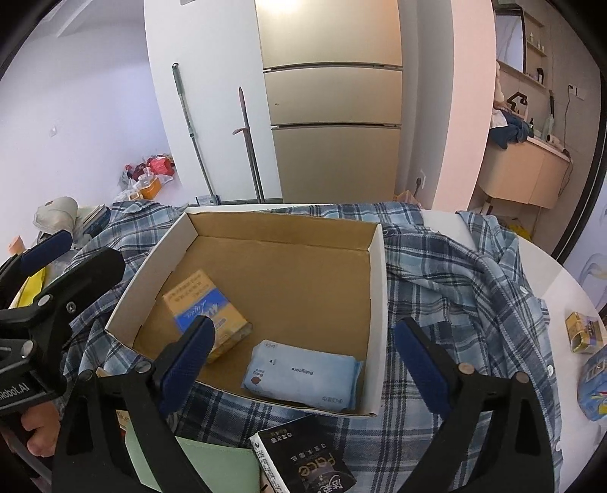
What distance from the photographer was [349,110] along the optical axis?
0.760m

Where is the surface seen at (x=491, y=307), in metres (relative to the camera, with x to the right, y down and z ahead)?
(0.174, 0.050, 0.159)

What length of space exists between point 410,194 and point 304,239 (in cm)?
120.5

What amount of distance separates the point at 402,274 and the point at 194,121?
5.350 feet

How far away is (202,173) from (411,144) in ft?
4.916

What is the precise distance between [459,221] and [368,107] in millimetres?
667

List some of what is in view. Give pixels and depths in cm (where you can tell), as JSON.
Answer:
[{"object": "open cardboard box", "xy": [375, 303]}, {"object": "light blue wipes pack", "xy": [303, 375], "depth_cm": 14.7}, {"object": "green sheet", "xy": [212, 467]}, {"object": "blue plaid shirt", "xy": [455, 288], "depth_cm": 19.8}, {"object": "black tissue pack", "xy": [307, 458]}, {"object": "yellow-and-blue tissue pack", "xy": [204, 303], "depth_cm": 19.6}]

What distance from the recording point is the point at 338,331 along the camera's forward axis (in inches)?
7.73

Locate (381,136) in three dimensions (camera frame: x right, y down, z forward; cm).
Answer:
(31.4, -46.7, 81.3)

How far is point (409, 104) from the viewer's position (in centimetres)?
109.7

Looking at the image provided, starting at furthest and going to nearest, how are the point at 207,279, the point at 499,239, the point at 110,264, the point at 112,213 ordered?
the point at 112,213 → the point at 499,239 → the point at 207,279 → the point at 110,264

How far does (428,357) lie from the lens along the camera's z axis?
73 mm

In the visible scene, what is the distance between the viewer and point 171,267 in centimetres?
25.5

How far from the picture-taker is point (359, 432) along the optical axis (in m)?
0.131

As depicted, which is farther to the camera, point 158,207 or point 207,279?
point 158,207

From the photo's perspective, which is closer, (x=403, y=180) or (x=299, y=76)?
(x=299, y=76)

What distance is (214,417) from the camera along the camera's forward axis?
0.475 feet

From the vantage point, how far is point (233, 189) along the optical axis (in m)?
1.663
